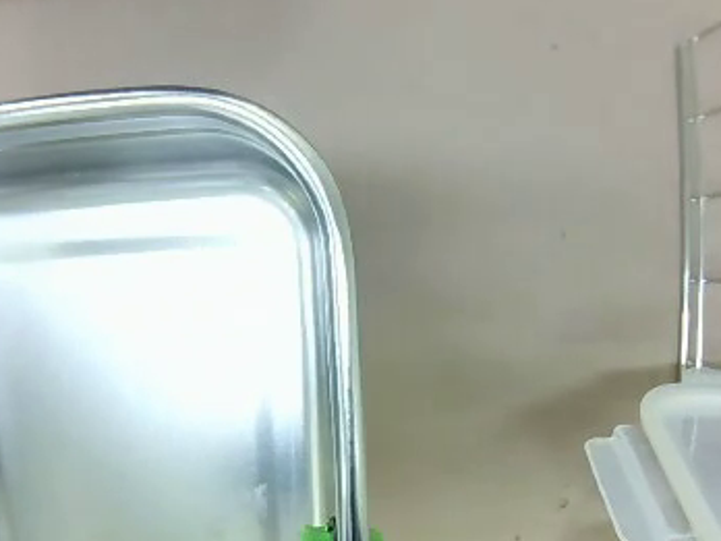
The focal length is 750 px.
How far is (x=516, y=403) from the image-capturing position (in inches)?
12.77

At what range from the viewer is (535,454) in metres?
0.324

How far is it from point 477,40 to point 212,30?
11.9cm

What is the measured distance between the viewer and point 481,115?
32.5cm

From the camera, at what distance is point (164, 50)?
0.325 m

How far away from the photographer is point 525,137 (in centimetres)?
32.5

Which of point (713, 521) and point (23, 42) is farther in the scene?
point (23, 42)

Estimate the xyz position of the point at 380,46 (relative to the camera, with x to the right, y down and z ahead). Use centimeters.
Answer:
(1.0, -10.0, 32.5)

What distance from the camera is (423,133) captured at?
0.325 m

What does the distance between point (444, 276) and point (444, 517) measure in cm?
10.8

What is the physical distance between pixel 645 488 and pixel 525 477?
9.9 centimetres

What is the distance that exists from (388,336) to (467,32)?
0.141 m

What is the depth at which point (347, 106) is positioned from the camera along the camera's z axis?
0.325 meters

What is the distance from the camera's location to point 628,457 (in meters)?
0.247

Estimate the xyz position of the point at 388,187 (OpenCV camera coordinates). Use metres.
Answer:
(0.012, -0.036, 0.325)

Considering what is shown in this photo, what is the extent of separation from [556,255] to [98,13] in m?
0.237

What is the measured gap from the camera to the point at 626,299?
324 mm

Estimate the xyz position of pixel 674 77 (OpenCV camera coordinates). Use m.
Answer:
(0.147, -0.092, 0.324)

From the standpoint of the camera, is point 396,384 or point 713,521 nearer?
point 713,521

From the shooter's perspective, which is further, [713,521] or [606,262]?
[606,262]

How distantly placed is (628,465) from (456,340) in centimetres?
10.3
